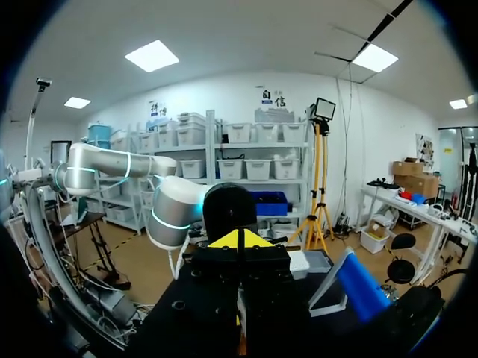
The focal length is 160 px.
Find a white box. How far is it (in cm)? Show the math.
Pixel: (258, 167)
Opposite edges: (246, 170), (269, 170)
Size in the image = 269 - 246 = 23 px
True size ≈ 24.7 cm
Depth = focal length × true size / size in the image = 160 × 24.7 / 23 = 171.8 cm
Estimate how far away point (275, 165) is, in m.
1.730
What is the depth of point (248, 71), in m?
2.164
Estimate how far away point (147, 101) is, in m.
2.398
